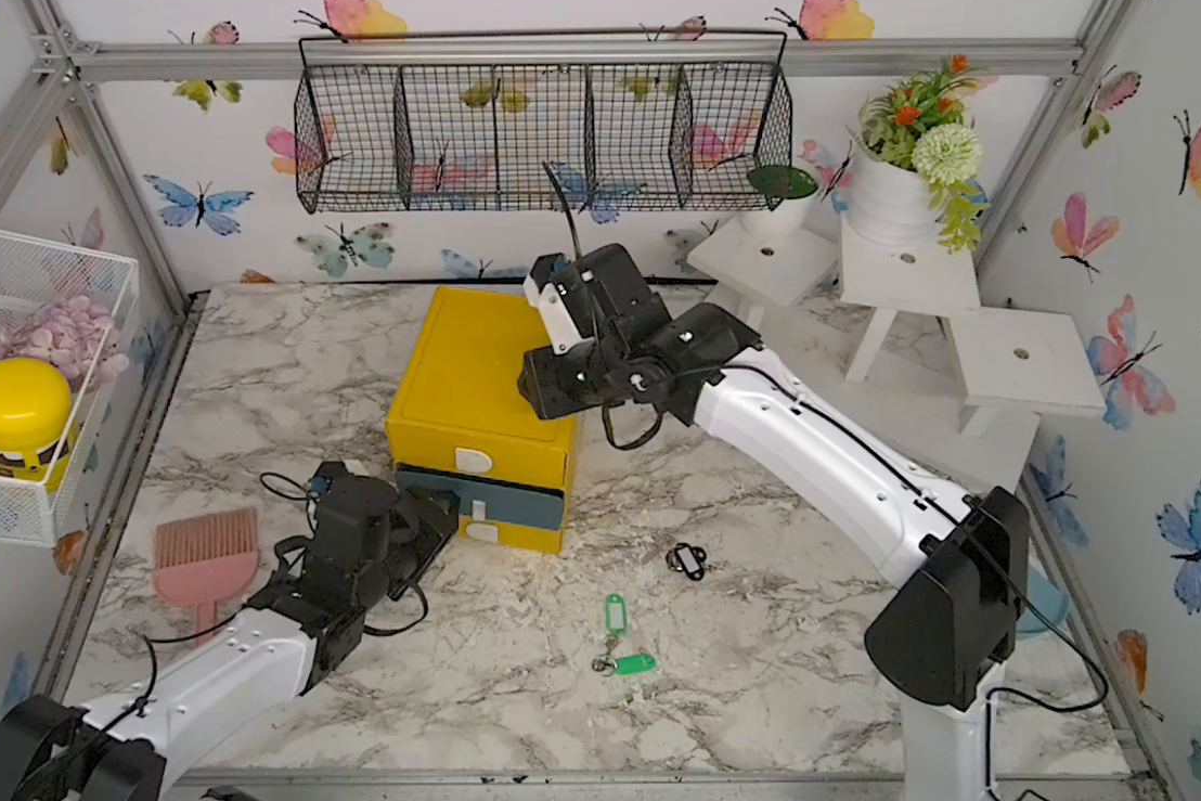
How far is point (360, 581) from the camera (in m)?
0.681
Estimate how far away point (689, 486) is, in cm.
103.4
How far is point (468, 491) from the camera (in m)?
0.872
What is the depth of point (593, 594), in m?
0.940
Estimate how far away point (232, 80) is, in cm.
100.1
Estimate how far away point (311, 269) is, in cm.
125.3
